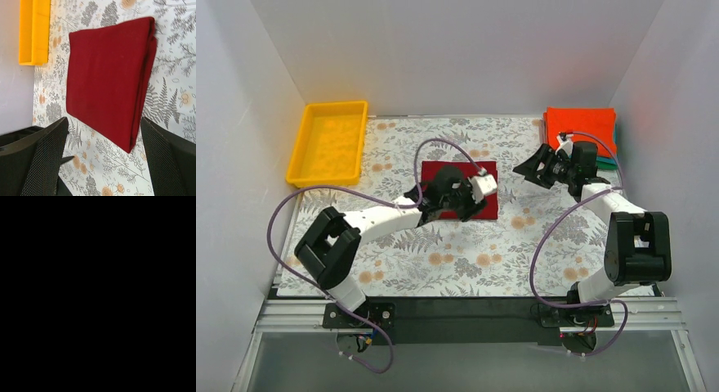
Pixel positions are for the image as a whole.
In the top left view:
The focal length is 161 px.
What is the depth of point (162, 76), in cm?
24.6
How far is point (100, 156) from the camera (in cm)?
37.3
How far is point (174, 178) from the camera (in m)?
0.078
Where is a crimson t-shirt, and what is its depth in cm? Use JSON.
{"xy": [105, 69], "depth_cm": 31.8}
